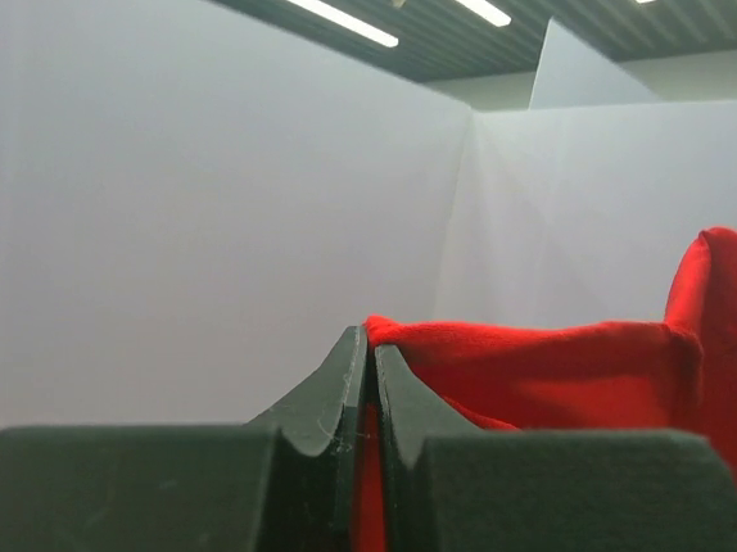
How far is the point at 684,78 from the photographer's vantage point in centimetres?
256.6

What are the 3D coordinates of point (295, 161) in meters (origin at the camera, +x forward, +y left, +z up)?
(0.885, 0.127, 0.201)

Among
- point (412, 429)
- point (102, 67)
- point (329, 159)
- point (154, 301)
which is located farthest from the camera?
point (329, 159)

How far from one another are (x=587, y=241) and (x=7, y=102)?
914 millimetres

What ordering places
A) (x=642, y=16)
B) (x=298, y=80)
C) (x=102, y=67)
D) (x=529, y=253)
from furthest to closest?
(x=642, y=16) > (x=529, y=253) > (x=298, y=80) > (x=102, y=67)

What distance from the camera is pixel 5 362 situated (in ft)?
2.191

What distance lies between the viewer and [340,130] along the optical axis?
931 millimetres

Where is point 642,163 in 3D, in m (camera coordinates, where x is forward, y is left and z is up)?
(0.854, -0.470, 0.193)

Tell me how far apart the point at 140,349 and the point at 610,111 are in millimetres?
899

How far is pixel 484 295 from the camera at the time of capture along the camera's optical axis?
108.0 cm

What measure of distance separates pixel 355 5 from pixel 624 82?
2.412 meters

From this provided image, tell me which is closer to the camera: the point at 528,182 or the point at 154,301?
the point at 154,301

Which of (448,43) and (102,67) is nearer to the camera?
(102,67)

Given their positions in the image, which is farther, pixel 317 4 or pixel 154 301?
pixel 317 4

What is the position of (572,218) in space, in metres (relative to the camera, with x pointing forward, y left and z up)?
(0.945, -0.384, 0.108)

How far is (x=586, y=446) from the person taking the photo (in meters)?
0.033

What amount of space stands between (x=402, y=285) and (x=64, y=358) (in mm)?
650

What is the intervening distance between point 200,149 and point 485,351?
0.732m

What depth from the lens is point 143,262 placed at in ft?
2.485

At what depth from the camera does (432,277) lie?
3.816 ft

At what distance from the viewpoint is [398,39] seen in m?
3.262

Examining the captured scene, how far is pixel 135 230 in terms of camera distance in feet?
2.434

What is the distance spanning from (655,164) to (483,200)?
1.138ft
